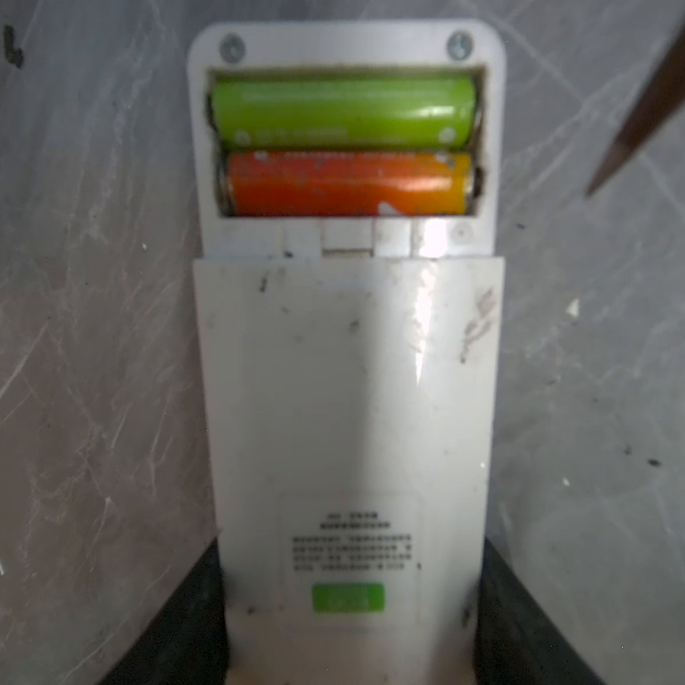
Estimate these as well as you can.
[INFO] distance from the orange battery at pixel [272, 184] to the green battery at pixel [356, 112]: 1.9 centimeters.
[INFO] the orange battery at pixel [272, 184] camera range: 6.8 centimeters.
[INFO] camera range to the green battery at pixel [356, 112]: 6.7 centimeters.
